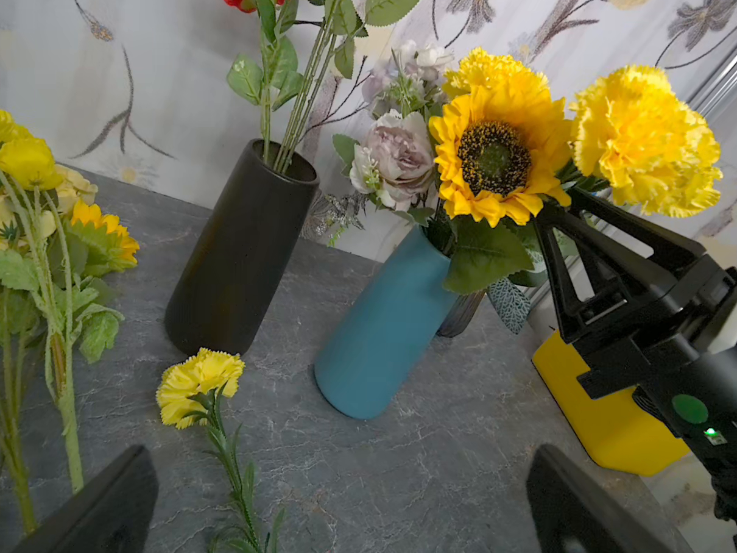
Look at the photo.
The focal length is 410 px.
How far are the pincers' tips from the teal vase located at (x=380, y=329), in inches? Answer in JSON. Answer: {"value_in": 12.4}
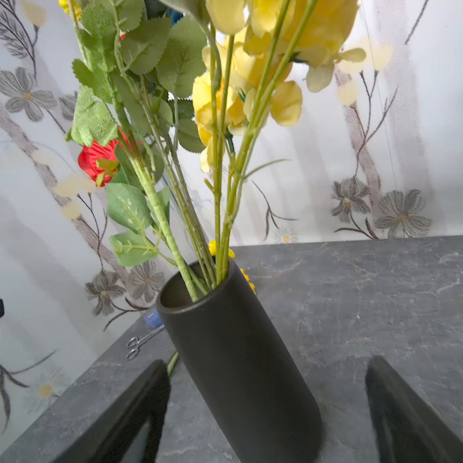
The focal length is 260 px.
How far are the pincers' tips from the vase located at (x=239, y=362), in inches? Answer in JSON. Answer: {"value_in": 5.0}
